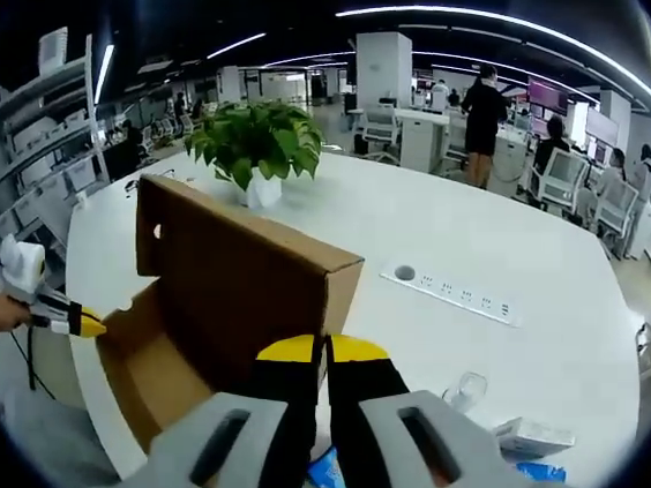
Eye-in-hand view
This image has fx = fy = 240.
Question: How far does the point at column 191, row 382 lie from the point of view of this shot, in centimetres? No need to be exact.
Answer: Roughly 26 centimetres.

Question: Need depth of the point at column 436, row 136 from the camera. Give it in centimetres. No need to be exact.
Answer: Roughly 257 centimetres.

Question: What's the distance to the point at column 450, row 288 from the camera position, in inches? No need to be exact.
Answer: Roughly 16 inches.

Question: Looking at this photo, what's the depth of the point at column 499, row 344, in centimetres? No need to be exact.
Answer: Roughly 29 centimetres.

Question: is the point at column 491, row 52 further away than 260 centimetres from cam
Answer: Yes.

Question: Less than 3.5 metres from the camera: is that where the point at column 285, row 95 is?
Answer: No.

